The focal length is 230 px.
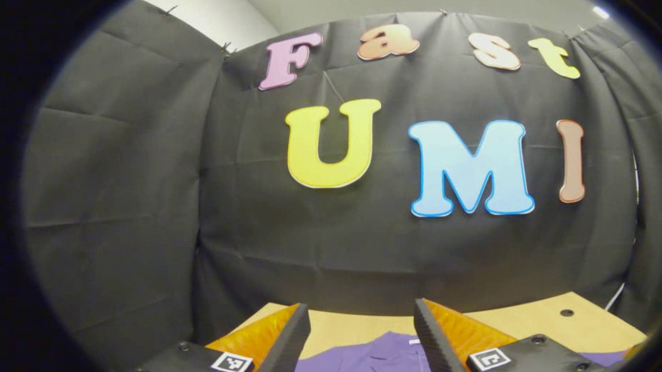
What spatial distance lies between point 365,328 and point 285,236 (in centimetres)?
46.0

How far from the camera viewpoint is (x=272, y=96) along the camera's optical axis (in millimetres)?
961

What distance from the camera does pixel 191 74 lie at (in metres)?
1.008

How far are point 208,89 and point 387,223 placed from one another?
4.342ft

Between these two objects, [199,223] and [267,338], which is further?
[199,223]

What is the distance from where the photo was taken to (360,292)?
687 millimetres

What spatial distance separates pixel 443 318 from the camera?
0.102 metres

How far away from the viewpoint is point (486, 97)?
0.615m

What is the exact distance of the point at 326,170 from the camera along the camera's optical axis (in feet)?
2.593

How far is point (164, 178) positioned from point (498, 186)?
1353mm

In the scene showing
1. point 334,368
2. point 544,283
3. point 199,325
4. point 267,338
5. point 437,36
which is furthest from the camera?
point 199,325

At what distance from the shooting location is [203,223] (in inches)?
39.24

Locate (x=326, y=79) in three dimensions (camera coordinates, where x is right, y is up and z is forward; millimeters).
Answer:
(-33, 511, 873)

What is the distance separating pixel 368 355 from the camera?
417 mm

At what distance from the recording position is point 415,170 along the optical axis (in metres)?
0.680

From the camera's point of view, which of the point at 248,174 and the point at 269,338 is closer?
the point at 269,338

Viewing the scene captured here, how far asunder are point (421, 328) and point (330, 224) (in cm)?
64.5

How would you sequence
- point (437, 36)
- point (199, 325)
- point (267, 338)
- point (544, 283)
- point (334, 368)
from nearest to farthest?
point (267, 338), point (334, 368), point (544, 283), point (437, 36), point (199, 325)

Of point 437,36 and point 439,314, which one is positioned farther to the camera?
point 437,36

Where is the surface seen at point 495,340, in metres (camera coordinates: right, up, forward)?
(0.076, -0.084, 0.063)

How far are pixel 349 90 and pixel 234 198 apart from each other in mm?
697

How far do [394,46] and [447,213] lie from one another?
2.682ft

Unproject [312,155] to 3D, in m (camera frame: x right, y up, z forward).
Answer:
(-0.070, 0.127, 0.823)
